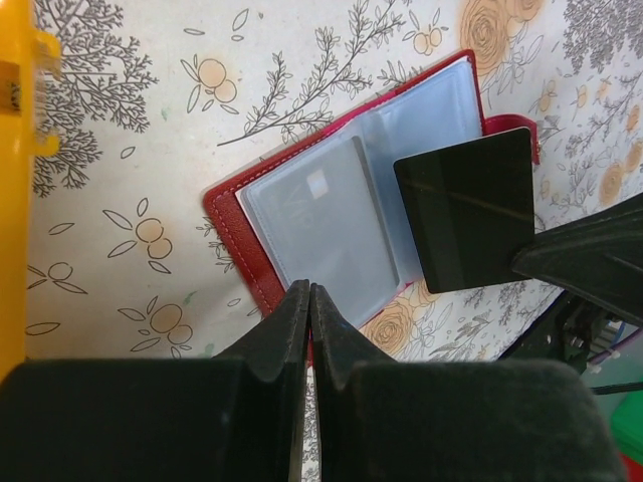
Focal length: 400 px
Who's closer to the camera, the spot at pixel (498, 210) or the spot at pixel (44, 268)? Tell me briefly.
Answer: The spot at pixel (44, 268), I think.
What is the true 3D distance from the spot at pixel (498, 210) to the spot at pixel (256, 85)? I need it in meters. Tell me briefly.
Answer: Close to 0.116m.
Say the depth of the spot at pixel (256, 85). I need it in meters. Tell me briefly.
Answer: Somewhere near 0.150m.
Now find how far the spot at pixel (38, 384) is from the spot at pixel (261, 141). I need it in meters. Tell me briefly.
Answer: Roughly 0.136m in a straight line.
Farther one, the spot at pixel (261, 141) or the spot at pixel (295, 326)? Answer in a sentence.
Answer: The spot at pixel (261, 141) is the farther one.
